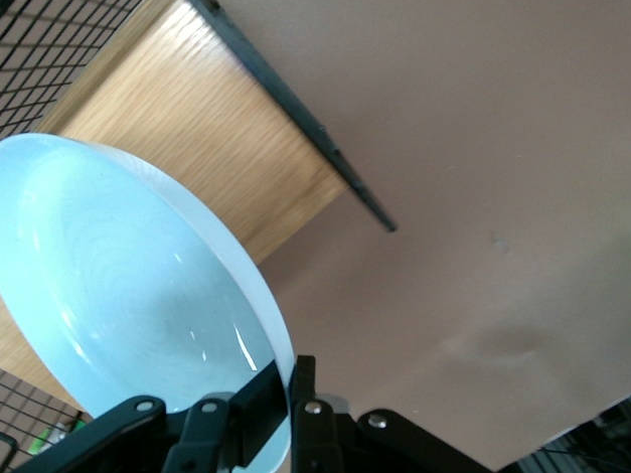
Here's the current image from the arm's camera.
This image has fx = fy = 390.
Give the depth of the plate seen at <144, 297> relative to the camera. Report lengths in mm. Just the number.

181

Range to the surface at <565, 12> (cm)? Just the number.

37.5

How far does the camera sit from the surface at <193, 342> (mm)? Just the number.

185

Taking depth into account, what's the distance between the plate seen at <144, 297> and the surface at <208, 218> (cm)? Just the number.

7.5

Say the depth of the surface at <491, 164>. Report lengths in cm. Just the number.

43.3

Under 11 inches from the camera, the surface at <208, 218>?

Yep

